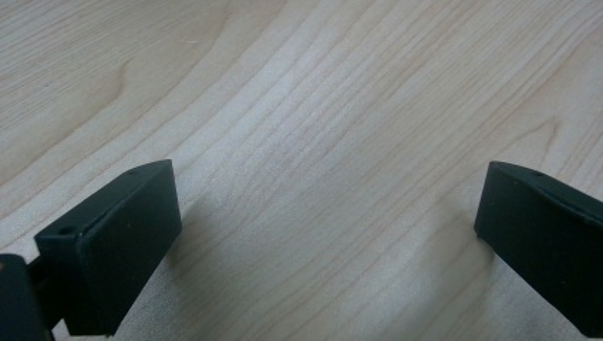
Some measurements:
closer one? the surface at (447,307) / the surface at (118,71)
A: the surface at (118,71)
B: the surface at (447,307)

B

closer one? the surface at (268,291) / the surface at (320,57)
A: the surface at (320,57)
B: the surface at (268,291)

B

Camera distance of the surface at (263,152)?
A: 9.2 centimeters
B: 5.5 centimeters

A

Estimate how far the surface at (118,71) lies from the surface at (320,57) in the physical scene.
A: 10.2 centimeters
B: 4.8 centimeters
C: 7.0 centimeters

C

what is distance of the surface at (93,135) to the camera
A: 9.4 centimeters
B: 37.1 centimeters
C: 18.7 centimeters
D: 4.8 centimeters

A

